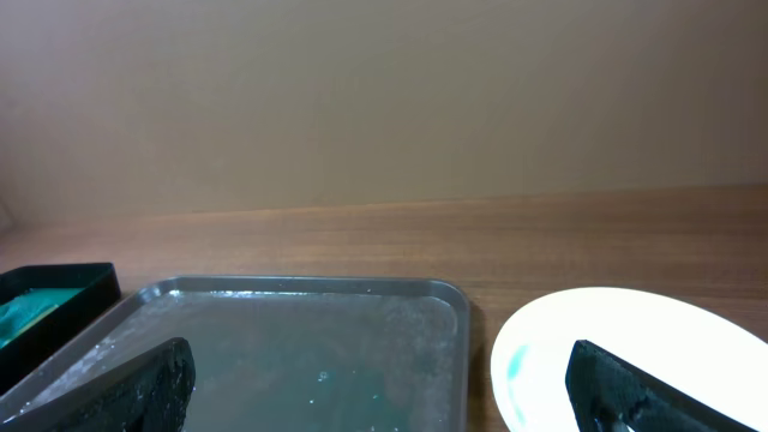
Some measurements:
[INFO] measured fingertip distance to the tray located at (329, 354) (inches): 10.8
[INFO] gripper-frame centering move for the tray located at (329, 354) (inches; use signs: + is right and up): (-1.9, -7.4)
